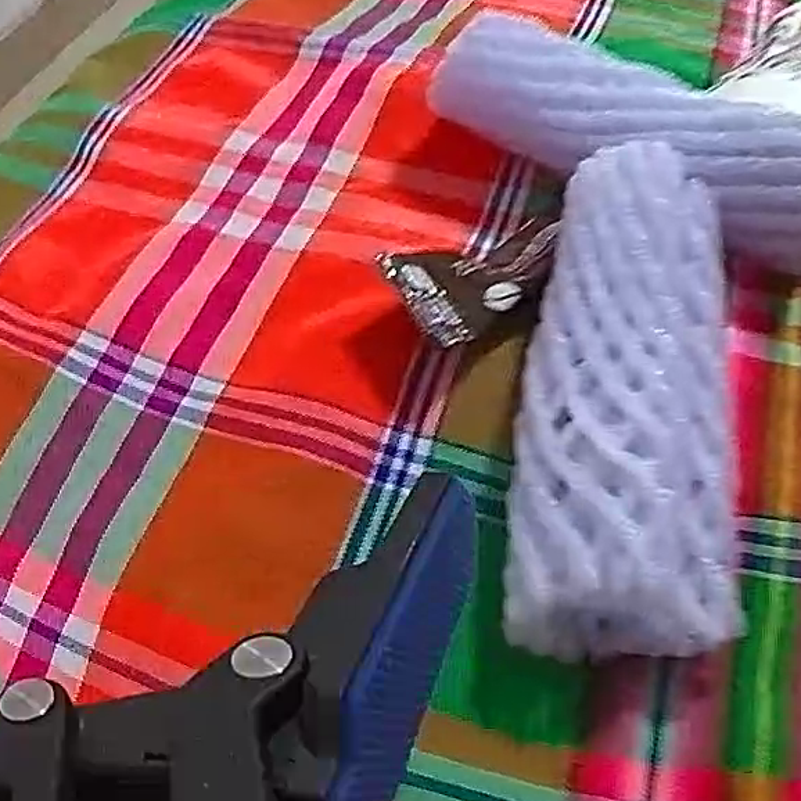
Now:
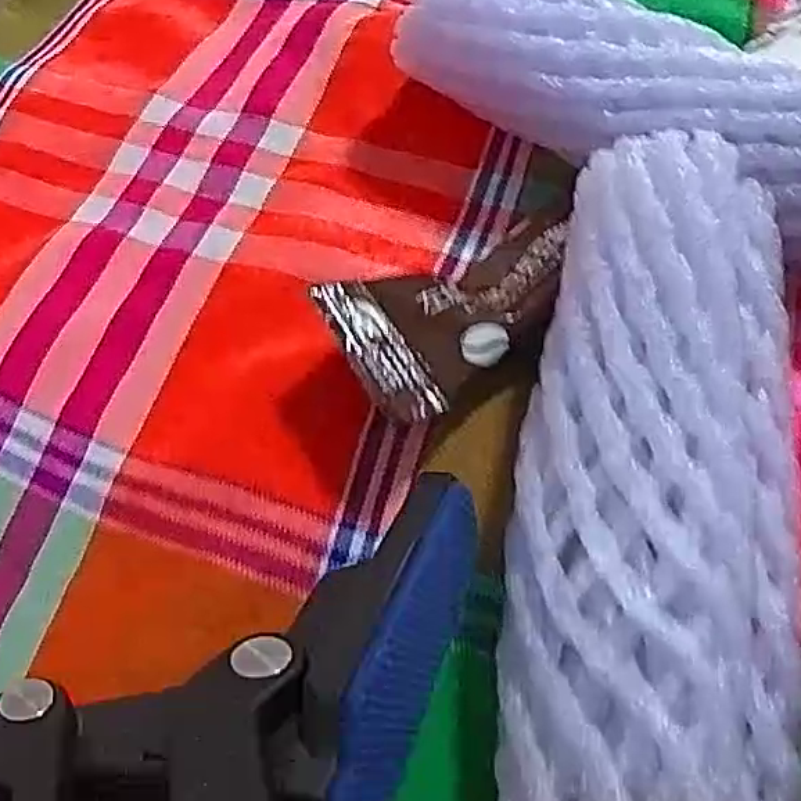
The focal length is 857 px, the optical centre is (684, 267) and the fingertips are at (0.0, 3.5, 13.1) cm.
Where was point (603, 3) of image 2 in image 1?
[587, 57]
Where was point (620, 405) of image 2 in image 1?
[597, 330]
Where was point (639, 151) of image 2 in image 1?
[611, 159]
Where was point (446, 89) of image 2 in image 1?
[469, 124]
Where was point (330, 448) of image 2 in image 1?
[387, 373]
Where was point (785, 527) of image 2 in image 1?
[719, 418]
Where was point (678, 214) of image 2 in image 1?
[639, 198]
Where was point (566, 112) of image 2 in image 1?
[559, 138]
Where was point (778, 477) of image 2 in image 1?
[714, 381]
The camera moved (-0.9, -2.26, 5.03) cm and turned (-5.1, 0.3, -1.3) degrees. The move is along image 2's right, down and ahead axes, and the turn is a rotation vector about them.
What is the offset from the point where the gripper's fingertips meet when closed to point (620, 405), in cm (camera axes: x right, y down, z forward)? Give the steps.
In image 1: (597, 330)
Lens distortion: small
Without the rotation = (597, 330) rotated by (5.1, -0.3, 1.3) degrees = (592, 252)
Disparity in y = 252 - 405 = -153 px
Pixels from centre = 252 - 267 = -15 px
Depth = (focal length · move down - pixels from centre · move ahead) / disparity = (857 · (-2.26) - (-15) · 5.03) / (-153) = (-1936.82 - (-75.45)) / (-153) = -1861.37 / (-153) = 12.2 cm
Right of the camera = (x - centre x) · depth / focal length = (620 - 684) · 12.2 / 857 = -0.9 cm
Down from the camera = (y - centre y) · depth / focal length = (405 - 267) · 12.2 / 857 = 2.0 cm
From the fingertips = (right, down, depth) - fingertips = (-0.9, 2.0, 12.2) - (0.0, 3.5, 13.1) = (-0.9, -1.5, -0.9) cm
Between the fingers? maybe
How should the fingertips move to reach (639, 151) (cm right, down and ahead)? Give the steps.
In image 1: (611, 159)
Lens distortion: small
Without the rotation = (611, 159) rotated by (5.1, -0.3, 1.3) degrees = (609, 79)
Disparity in y = 79 - 151 = -72 px
Pixels from centre = 79 - 267 = -188 px
Depth = (focal length · move down - pixels from centre · move ahead) / disparity = (857 · (-2.26) - (-188) · 5.03) / (-72) = (-1936.82 - (-945.64)) / (-72) = -991.18 / (-72) = 13.8 cm
Right of the camera = (x - centre x) · depth / focal length = (639 - 684) · 13.8 / 857 = -0.7 cm
Down from the camera = (y - centre y) · depth / focal length = (151 - 267) · 13.8 / 857 = -1.9 cm
From the fingertips = (right, down, depth) - fingertips = (-0.7, -1.9, 13.8) - (0.0, 3.5, 13.1) = (-0.7, -5.4, 0.7) cm
Between the fingers? no
